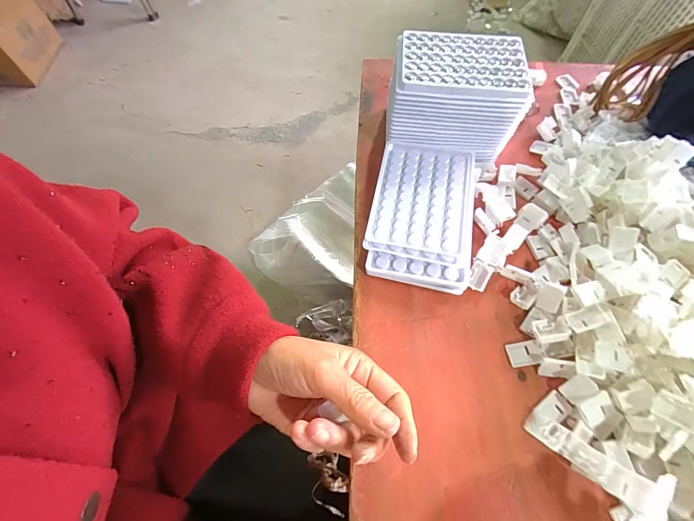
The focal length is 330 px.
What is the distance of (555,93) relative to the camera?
0.450 m

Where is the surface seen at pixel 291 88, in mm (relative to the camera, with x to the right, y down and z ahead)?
(-199, -614, 1186)

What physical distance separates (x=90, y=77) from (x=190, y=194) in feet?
2.076

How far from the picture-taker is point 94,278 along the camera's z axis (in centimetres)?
22.4

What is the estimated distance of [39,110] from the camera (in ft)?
3.568

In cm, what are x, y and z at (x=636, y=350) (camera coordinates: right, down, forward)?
(22.9, 7.1, 26.3)

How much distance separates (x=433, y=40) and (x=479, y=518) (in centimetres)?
42.6

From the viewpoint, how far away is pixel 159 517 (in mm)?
292

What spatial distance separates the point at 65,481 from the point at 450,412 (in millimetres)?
263

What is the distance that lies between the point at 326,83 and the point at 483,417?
121.1 centimetres

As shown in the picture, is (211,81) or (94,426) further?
(211,81)

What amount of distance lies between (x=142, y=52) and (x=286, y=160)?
69.0cm

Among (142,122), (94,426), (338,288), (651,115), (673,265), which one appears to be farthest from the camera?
(142,122)

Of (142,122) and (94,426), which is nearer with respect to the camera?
(94,426)

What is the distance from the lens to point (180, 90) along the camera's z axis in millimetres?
1143

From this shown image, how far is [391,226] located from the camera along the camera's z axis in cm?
31.9

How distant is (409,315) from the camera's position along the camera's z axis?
0.310 meters

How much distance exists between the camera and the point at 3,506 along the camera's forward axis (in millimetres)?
162

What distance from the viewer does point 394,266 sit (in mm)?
315

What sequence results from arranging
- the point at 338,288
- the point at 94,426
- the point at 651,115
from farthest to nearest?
1. the point at 338,288
2. the point at 651,115
3. the point at 94,426

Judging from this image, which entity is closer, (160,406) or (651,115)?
(160,406)

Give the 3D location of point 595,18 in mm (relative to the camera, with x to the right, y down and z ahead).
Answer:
(830, -806, 1110)

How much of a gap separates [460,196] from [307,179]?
0.758m
